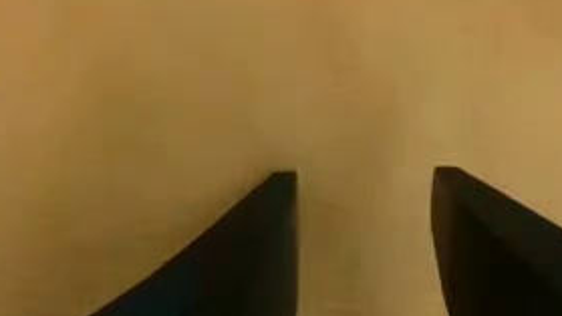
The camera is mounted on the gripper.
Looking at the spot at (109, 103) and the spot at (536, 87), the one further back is the spot at (536, 87).
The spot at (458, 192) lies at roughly 9.5cm from the camera.
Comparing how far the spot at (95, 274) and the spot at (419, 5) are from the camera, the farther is the spot at (419, 5).
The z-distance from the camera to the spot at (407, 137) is 12.7cm.
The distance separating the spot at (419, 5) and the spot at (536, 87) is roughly 3.3cm.
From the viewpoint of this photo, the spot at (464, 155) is 13.1cm away.
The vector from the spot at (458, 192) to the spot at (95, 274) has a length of 5.7cm.
